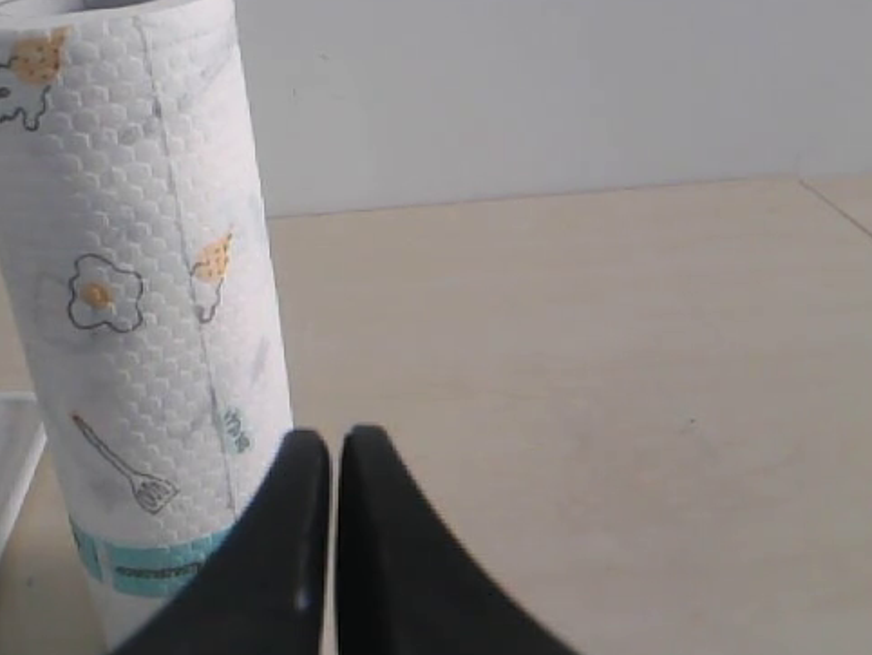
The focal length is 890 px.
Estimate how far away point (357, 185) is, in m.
0.70
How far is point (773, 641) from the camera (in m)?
0.33
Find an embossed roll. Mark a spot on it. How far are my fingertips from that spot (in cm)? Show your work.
Where the fingertips would meet: pixel (337, 490), depth ≈ 12.0 cm
Embossed roll: pixel (100, 93), depth ≈ 22.2 cm
Forward = object depth − fingertip depth = 22.2 − 12.0 = 10.2 cm
Right of the fingertips ≈ -5.9 cm
Down from the fingertips ≈ -7.2 cm
Distance = √(forward² + right² + down²) = √(10.2² + (-5.9)² + (-7.2)²) = 13.8 cm
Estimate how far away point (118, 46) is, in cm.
22.0
